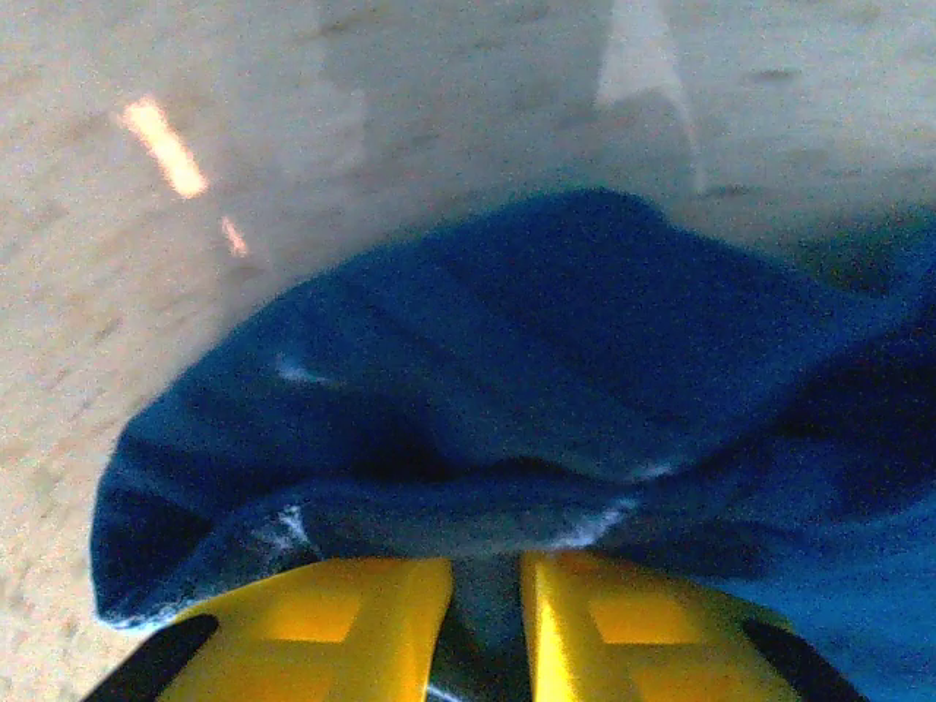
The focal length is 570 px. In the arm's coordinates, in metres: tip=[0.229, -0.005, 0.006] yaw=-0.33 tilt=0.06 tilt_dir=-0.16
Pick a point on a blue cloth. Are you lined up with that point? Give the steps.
Blue cloth: at (555, 351)
Where the gripper would land: (475, 559)
Gap right in the picture ≈ 0.009 m
Gap up in the picture ≈ 0.040 m
Picture right, in the arm's axes = (cos(yaw), sin(yaw)) = (cos(-0.33), sin(-0.33)) = (0.946, -0.324)
Picture up, in the arm's axes = (-sin(yaw), cos(yaw)) = (0.324, 0.946)
Move = gap right × picture right + gap up × picture up = 0.009 × (0.946, -0.324) + 0.040 × (0.324, 0.946) = (0.021, 0.035) m
New position = tip + move = (0.229, -0.005) + (0.021, 0.035) = (0.250, 0.030) m
Length of the move = √(0.021² + 0.035²) = 0.041 m
Lined up (within 0.02 m)? 0.041 ≥ 0.02, so no
